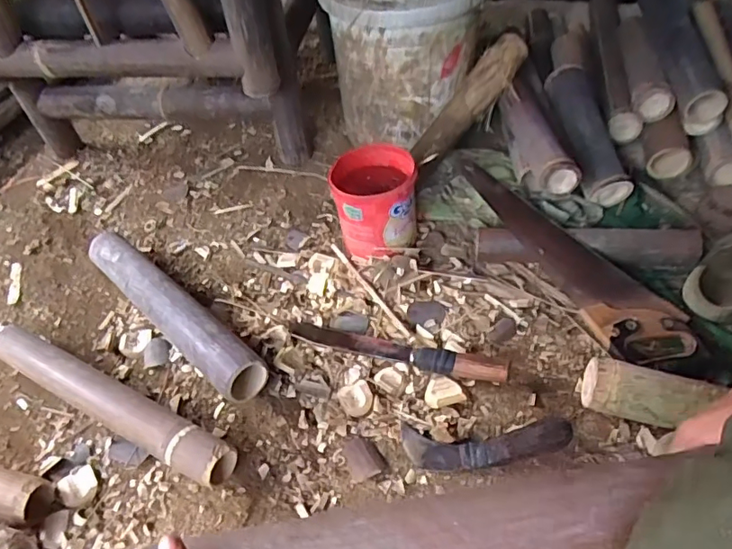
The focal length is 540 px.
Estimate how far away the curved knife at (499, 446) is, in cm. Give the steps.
Edge pixels: (402, 446), (572, 438)
Physical size across the line of sight ≈ 22.4 cm
Size in pixels = √((572 - 402)² + (446 - 438)²) = 170 px
Depth = focal length × physical size / size in pixels = 540 × 22.4 / 170 = 71.2 cm
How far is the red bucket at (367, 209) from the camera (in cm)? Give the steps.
Edge pixels: (372, 144), (372, 258)
Physical size across the line of sight ≈ 19.8 cm
Size in pixels = 258 - 144 = 114 px
Depth = focal length × physical size / size in pixels = 540 × 19.8 / 114 = 93.8 cm
